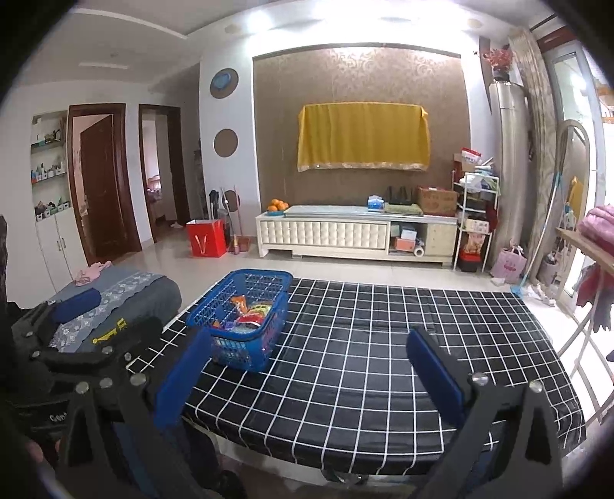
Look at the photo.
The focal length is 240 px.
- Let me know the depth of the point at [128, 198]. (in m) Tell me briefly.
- The point at [128, 198] sits about 2.36m away.
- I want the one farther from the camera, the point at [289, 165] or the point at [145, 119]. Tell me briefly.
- The point at [145, 119] is more distant.
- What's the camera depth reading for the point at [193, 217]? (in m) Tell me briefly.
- The camera is 3.60m from the point at [193, 217].
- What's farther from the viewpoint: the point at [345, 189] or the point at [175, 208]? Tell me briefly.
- The point at [175, 208] sits farther back.
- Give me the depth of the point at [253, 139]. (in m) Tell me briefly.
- 2.09m, roughly.
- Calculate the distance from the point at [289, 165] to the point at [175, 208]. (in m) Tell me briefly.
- roughly 2.58m
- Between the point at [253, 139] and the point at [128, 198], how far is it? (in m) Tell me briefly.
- ~1.87m
